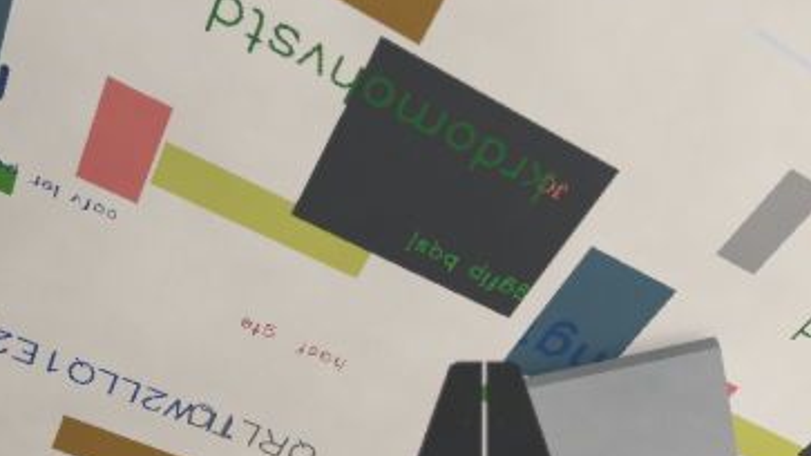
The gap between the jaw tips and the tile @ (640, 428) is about 12 cm.
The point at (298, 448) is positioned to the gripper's left.
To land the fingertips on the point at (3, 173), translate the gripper 14 cm to the left, 1 cm up and 7 cm forward.
